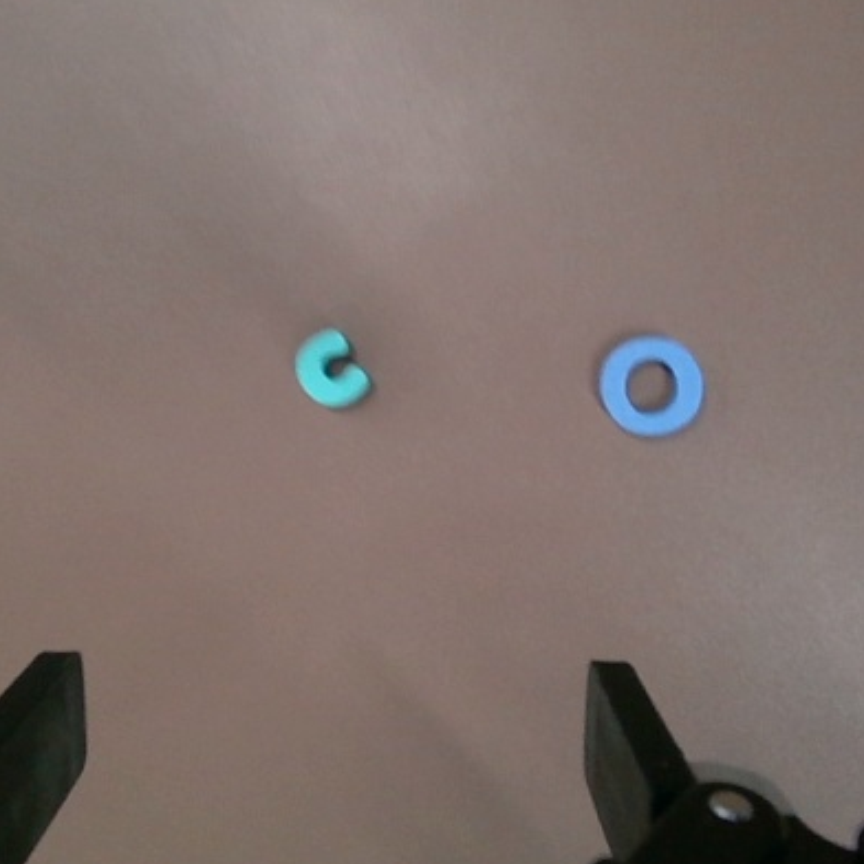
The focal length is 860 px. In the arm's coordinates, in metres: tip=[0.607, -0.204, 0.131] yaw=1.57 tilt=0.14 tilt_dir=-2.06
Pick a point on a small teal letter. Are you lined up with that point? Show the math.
Small teal letter: pixel (331, 369)
Spot straight below the gripper: (410, 543)
Error right in the image: about -0.026 m
Error up in the image: about 0.062 m
Image right, in the arm's axes = (cos(yaw), sin(yaw)) = (cos(1.57), sin(1.57)) = (0.001, 1.000)
Image up, in the arm's axes = (-sin(yaw), cos(yaw)) = (-1.000, 0.001)
Move = error right * image right + error up * image up = -0.026 * (0.001, 1.000) + 0.062 * (-1.000, 0.001) = (-0.062, -0.026) m
Target = tip + move = (0.607, -0.204) + (-0.062, -0.026) = (0.545, -0.230) m
Length of the move = sqrt((-0.062)^2 + (-0.026)^2) = 0.067 m
Lined up (within 0.02 m)? 0.067 >= 0.02, so no
